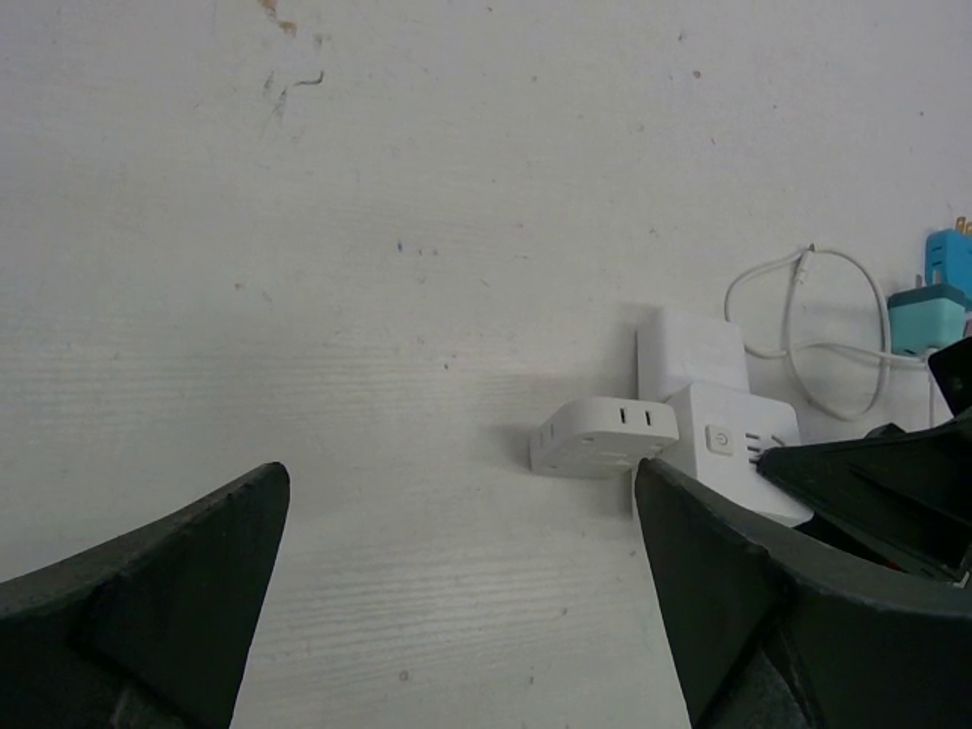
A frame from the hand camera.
With a dark bar growing down from the image's top, would the white square adapter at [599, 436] stay uncovered longer than the teal charger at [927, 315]?
yes
If a tape measure were stretched from the white square adapter to the teal charger, which way would it unroll in the image, left or right?
right
If a cursor that belongs on the teal charger sat on the white square adapter instead, which way would it be off, left or right?
left
If the camera focused exactly on the teal charger, would the white square adapter be blurred because it lies in front of the focus or behind the focus?
in front of the focus
Would a depth camera at this viewpoint give the white square adapter a greater depth reading than the teal charger?
no
